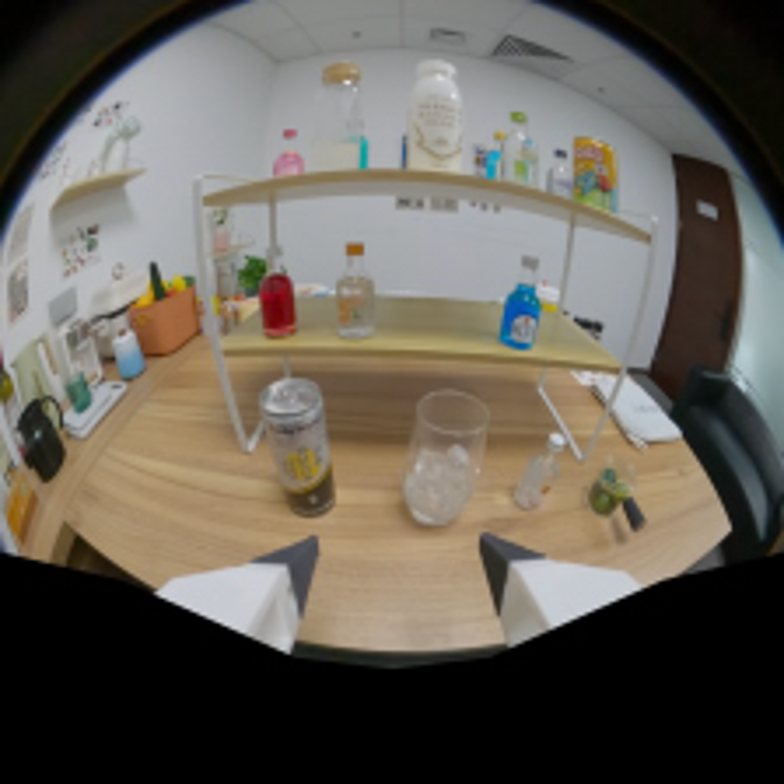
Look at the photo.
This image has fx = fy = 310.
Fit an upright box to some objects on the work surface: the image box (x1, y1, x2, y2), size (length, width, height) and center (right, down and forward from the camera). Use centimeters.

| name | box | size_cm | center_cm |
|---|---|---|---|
| glass cup with ice | [402, 388, 490, 525] | [6.8, 6.6, 13.4] | [4.7, 7.5, 28.5] |

